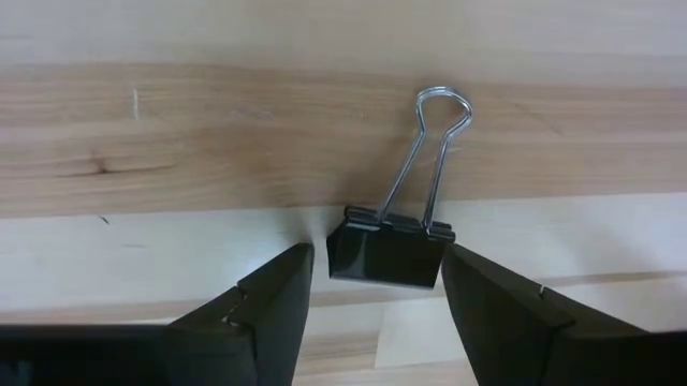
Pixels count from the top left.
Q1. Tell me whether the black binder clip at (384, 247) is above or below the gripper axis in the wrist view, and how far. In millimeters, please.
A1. up: 6

